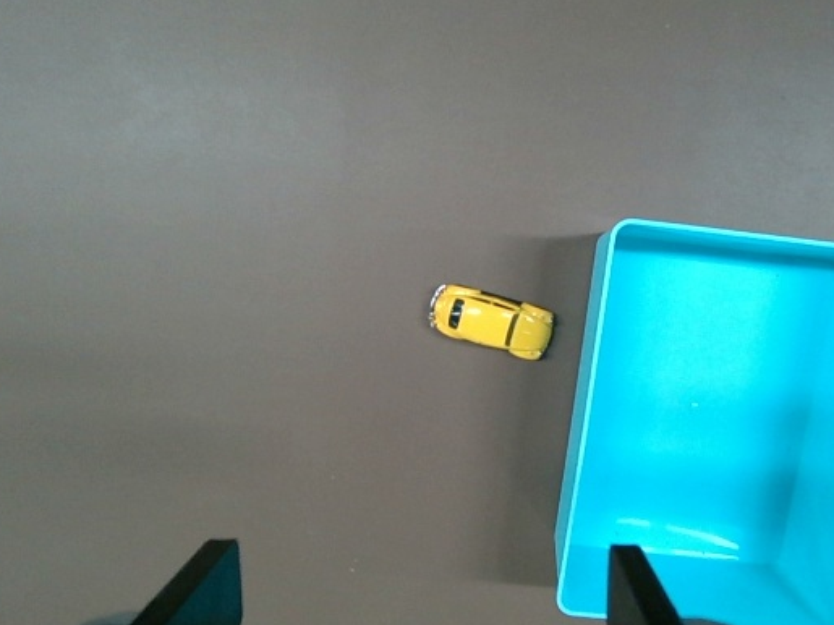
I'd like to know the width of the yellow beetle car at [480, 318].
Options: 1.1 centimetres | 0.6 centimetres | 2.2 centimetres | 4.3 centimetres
4.3 centimetres

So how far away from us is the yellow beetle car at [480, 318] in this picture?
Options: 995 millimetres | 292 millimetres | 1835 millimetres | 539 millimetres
539 millimetres

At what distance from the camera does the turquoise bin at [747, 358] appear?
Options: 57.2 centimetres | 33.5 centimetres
57.2 centimetres

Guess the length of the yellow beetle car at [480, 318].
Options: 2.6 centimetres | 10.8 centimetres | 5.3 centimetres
10.8 centimetres

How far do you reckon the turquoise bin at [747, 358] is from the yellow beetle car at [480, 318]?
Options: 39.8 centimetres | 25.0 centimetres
25.0 centimetres

